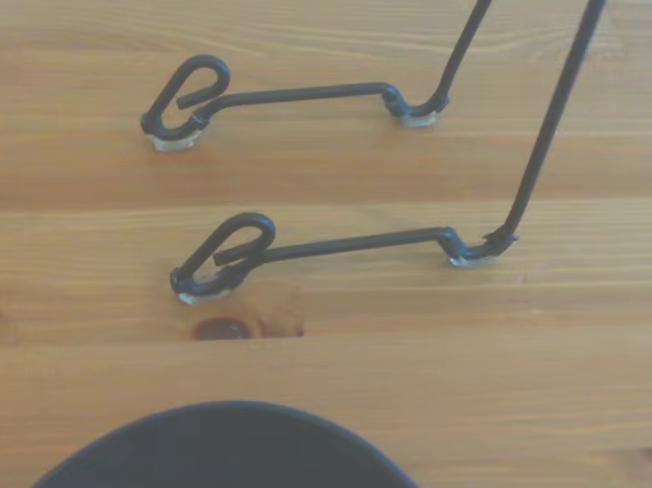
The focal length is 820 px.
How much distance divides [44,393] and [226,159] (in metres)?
0.115

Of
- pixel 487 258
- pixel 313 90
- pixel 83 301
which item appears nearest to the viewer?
pixel 83 301

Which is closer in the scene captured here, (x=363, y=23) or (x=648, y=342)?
(x=648, y=342)

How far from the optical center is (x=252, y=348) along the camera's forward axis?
27.1cm

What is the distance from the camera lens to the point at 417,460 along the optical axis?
9.96 inches

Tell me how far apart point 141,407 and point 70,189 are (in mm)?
94

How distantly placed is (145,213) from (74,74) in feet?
0.258

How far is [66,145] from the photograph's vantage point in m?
0.317

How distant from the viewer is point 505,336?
0.936 feet

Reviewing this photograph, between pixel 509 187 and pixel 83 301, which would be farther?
pixel 509 187

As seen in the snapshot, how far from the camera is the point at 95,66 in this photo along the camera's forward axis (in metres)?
0.344

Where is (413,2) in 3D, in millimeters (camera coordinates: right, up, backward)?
(41, 114, -393)

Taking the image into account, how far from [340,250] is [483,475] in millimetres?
93

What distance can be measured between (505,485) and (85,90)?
0.724 ft

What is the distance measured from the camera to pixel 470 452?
0.257 meters

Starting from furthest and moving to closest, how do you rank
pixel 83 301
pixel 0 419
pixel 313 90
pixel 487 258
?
1. pixel 313 90
2. pixel 487 258
3. pixel 83 301
4. pixel 0 419

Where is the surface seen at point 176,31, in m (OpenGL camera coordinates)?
(-0.065, 0.093, -0.362)

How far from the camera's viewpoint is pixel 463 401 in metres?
0.268

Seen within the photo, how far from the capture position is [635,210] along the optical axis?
0.329 m

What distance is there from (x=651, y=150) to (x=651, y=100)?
32 millimetres

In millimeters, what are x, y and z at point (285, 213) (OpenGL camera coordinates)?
(-15, 12, -308)

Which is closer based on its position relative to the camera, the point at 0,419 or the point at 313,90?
the point at 0,419

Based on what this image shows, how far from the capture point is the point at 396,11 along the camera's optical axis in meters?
0.388
